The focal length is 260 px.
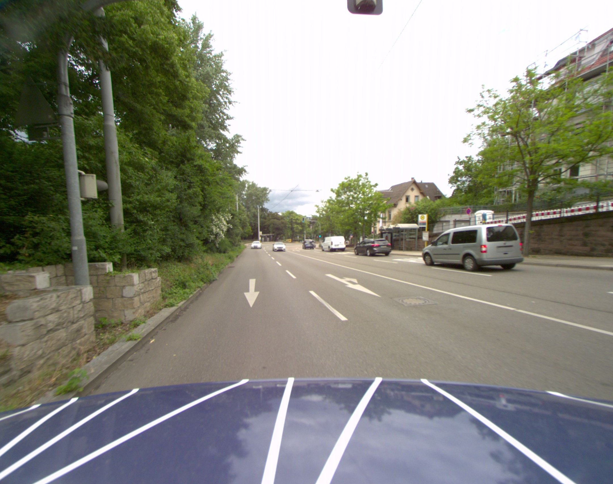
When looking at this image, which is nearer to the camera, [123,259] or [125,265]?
[123,259]

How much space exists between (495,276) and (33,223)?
13.4m

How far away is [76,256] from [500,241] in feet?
38.9

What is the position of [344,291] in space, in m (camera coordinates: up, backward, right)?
(-1.62, -8.51, 1.19)

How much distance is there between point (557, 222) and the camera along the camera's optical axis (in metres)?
14.6

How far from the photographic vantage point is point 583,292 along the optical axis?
707 cm

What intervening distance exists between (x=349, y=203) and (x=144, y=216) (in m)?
30.6

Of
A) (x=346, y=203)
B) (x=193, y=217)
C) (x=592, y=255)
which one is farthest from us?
(x=346, y=203)

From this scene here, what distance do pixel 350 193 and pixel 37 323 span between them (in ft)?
116

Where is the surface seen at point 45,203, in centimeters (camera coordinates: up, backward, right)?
(73, -461, -493)

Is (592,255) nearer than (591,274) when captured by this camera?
No

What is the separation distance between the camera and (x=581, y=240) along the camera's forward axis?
1370 cm

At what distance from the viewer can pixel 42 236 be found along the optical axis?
4.57m

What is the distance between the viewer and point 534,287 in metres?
7.97

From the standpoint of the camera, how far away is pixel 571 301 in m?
6.25

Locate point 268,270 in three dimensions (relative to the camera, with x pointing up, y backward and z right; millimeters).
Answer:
(-1690, -15246, -2349)

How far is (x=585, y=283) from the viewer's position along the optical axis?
26.6ft

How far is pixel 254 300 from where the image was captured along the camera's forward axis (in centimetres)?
767

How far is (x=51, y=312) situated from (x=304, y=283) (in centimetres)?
799

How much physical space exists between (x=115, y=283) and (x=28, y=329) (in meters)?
2.28

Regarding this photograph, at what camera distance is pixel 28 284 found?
13.2 feet

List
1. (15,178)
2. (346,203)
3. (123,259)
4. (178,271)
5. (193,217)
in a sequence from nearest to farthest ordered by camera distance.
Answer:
(15,178)
(123,259)
(178,271)
(193,217)
(346,203)

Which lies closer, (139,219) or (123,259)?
(123,259)
